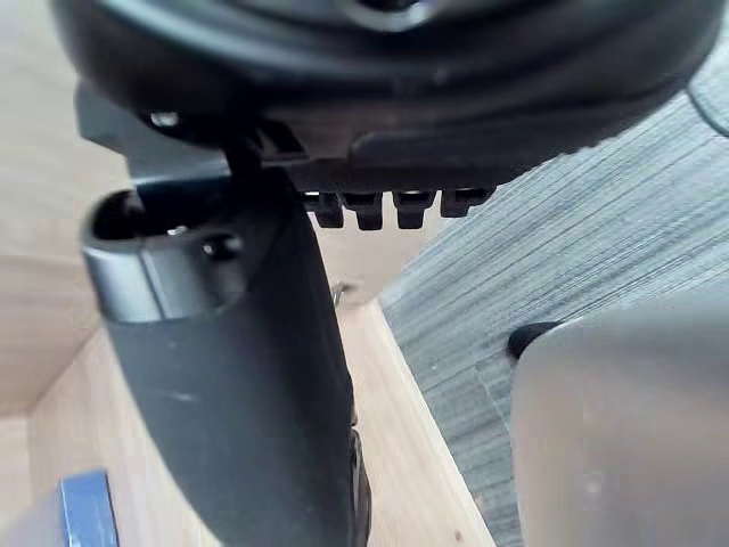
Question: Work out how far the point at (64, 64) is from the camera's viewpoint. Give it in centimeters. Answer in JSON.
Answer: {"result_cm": 18.8}

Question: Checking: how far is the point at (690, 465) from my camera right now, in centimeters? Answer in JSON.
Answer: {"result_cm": 9.9}

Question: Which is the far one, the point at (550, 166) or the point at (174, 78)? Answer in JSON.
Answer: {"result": "point at (550, 166)"}

